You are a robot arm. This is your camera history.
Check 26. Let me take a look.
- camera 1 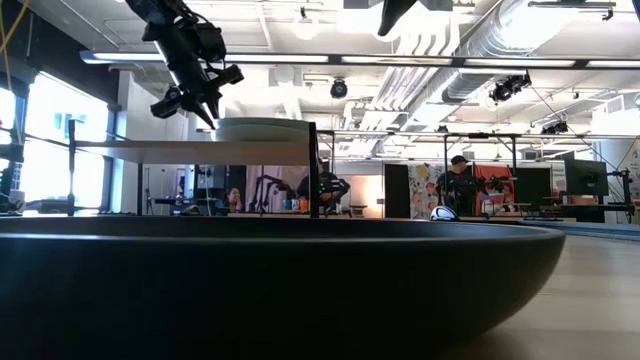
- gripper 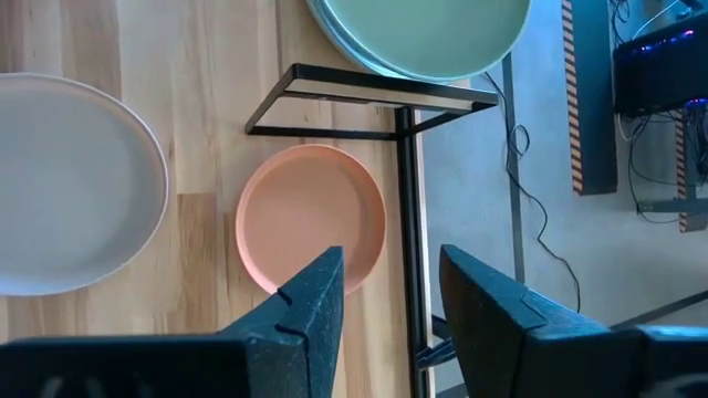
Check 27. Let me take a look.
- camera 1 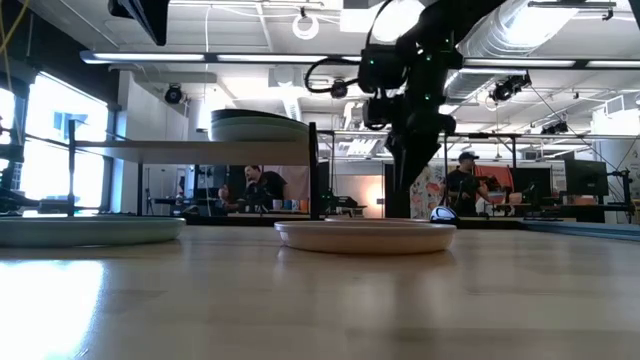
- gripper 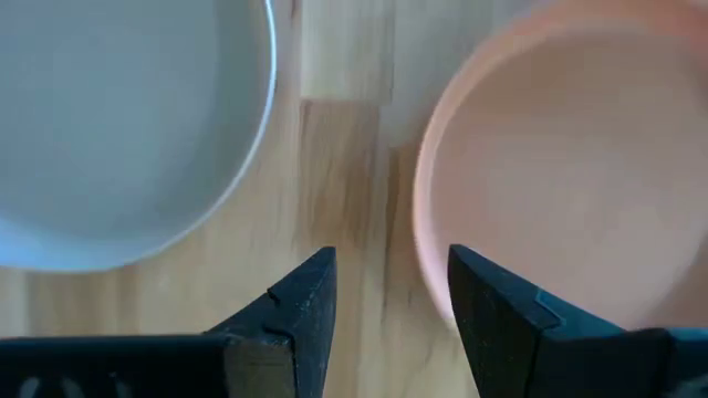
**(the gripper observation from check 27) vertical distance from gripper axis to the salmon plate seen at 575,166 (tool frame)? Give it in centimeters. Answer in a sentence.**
In the wrist camera image, the vertical offset of the salmon plate seen at 575,166 from the gripper's pointing line is 0.8cm up.

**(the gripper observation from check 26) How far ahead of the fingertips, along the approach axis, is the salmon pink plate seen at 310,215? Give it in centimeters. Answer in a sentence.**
The fingertips would draw even with the salmon pink plate seen at 310,215 after a forward move of 30.5cm.

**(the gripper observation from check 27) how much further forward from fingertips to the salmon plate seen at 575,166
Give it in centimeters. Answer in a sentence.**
Depth-wise, along the approach, the salmon plate seen at 575,166 lies in front of the fingers by 7.8cm.

